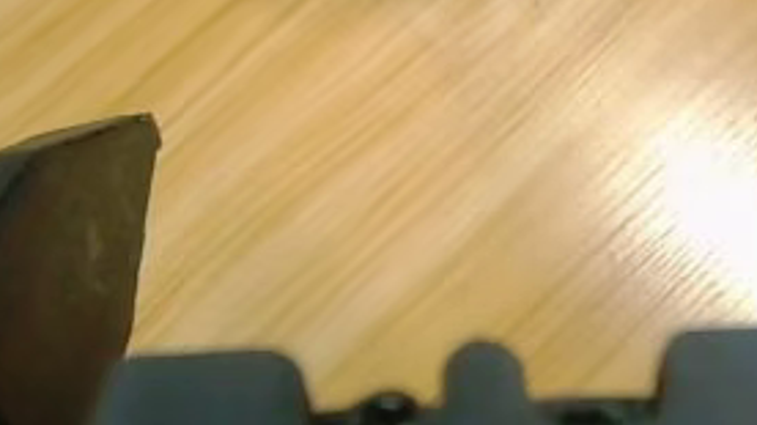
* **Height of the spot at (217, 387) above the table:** 202 millimetres
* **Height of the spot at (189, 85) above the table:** 0 millimetres
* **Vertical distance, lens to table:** 262 millimetres
